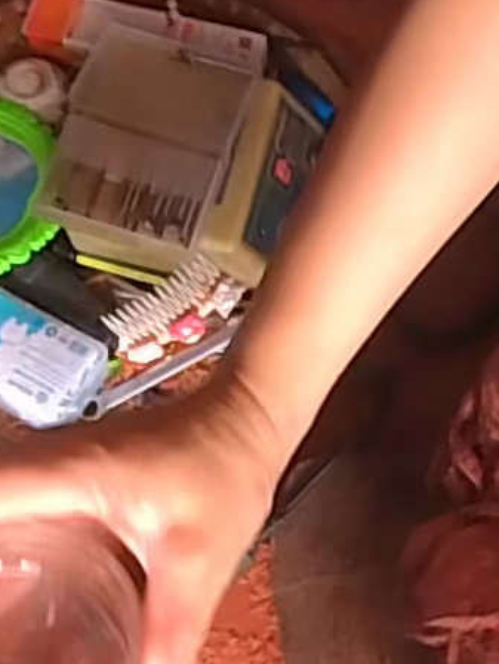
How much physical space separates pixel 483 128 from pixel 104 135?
25.1 centimetres

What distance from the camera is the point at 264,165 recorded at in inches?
20.60

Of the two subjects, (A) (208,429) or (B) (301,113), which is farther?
(B) (301,113)

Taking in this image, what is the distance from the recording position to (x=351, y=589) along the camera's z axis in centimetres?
48.7

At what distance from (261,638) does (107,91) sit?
0.322 metres

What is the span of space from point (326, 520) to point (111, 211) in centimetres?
20.6

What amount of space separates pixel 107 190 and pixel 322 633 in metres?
0.267

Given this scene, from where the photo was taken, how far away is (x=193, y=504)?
29.0 cm

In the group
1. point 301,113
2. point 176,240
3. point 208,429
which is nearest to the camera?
point 208,429

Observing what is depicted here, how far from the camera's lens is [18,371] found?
0.515 metres

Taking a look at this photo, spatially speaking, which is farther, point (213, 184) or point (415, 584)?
point (213, 184)

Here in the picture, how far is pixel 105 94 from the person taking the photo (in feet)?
1.690

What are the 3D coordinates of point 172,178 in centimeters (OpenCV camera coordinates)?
(-4.3, -8.6, 50.8)

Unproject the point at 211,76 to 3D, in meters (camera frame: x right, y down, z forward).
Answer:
(-0.022, -0.148, 0.525)

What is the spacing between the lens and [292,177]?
21.22 inches

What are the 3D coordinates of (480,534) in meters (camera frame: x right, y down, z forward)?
(0.079, 0.069, 0.318)

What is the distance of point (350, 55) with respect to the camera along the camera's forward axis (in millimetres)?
625

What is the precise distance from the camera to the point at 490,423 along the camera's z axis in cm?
34.4

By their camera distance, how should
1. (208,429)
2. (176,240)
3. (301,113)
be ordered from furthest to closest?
1. (301,113)
2. (176,240)
3. (208,429)

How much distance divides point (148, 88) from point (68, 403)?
0.617 feet

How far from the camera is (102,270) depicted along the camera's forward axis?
22.37 inches

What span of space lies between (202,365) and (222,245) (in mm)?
84

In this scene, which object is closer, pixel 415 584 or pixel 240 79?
pixel 415 584
